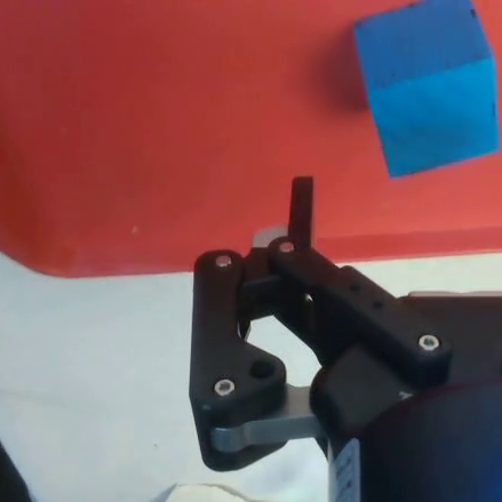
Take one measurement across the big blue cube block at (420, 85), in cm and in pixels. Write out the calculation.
True size ≈ 4.6 cm
Edges: (368, 99), (492, 67)
Size in pixels = √((492 − 368)² + (99 − 67)²) = 128 px
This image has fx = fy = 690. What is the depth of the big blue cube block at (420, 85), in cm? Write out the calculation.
Depth = focal length × true size ÷ size in pixels = 690 × 4.6 ÷ 128 = 24.8 cm
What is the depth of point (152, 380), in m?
0.528
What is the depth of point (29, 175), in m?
0.352
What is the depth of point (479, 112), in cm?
26.3
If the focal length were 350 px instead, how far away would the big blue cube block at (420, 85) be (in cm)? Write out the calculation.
Depth = focal length × true size ÷ size in pixels = 350 × 4.6 ÷ 128 = 12.6 cm
